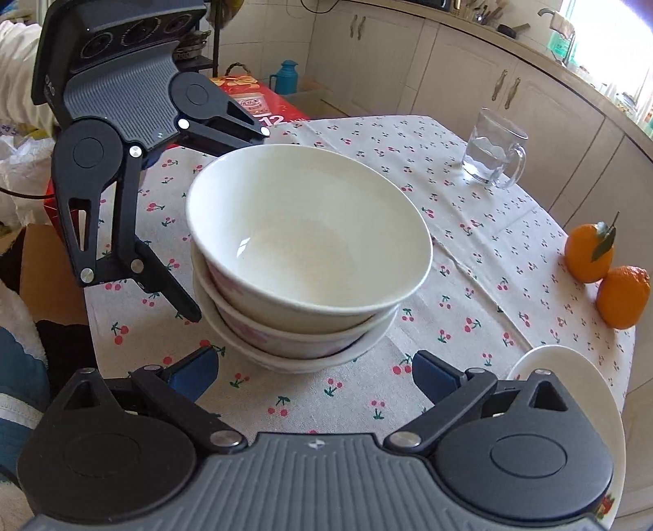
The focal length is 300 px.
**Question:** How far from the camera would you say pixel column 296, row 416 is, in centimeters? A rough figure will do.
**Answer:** Its depth is about 16 centimeters.

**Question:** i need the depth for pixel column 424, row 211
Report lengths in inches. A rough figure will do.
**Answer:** That's 12 inches.

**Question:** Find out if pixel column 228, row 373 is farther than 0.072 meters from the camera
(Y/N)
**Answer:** Y

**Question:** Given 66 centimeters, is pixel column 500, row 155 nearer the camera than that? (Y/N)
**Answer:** Y

